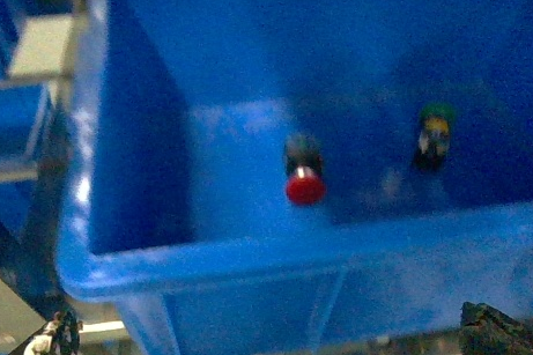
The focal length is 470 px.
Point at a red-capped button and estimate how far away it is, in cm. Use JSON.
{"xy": [303, 179], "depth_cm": 45.4}
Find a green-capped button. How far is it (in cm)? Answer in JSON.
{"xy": [432, 132], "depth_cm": 48.4}
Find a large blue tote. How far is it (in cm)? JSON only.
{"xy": [200, 280], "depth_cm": 22.8}
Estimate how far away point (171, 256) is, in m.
0.23
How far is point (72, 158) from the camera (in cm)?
27.9
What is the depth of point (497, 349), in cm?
9.1
